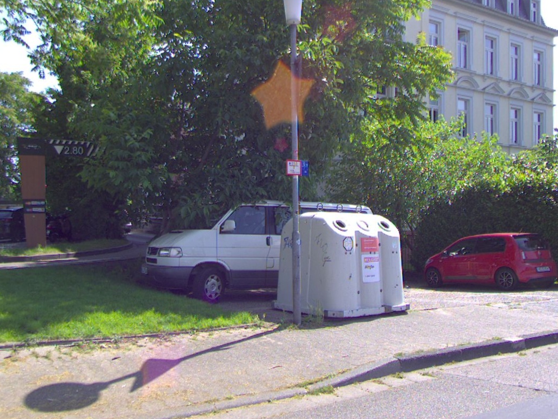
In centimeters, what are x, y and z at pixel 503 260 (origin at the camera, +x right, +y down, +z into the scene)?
(568, 124, 1379)

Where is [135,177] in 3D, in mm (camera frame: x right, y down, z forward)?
(-2605, -566, 9387)

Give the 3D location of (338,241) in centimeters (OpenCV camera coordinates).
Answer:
(86, 45, 774)

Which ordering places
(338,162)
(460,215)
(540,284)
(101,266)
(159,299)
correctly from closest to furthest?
1. (159,299)
2. (101,266)
3. (540,284)
4. (460,215)
5. (338,162)

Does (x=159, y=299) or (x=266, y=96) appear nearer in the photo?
(x=159, y=299)

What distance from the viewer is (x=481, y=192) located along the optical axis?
54.8ft

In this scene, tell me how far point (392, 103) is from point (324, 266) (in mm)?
7975

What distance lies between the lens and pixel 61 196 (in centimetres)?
2894

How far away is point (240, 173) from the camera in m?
9.88

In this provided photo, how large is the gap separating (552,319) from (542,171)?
886 centimetres

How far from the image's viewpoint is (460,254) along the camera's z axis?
588 inches

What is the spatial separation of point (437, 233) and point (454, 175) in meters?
2.96

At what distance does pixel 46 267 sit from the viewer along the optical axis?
946 centimetres

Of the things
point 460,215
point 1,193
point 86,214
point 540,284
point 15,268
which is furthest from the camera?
point 1,193

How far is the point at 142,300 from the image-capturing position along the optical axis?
700 cm

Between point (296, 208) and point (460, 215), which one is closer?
point (296, 208)

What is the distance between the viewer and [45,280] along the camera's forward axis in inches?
312

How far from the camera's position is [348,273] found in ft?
25.6

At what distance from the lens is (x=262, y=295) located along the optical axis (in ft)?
31.0

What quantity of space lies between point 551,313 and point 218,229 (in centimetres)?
550

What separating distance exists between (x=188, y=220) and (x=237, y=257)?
1104 mm

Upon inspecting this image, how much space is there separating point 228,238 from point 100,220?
1095 cm
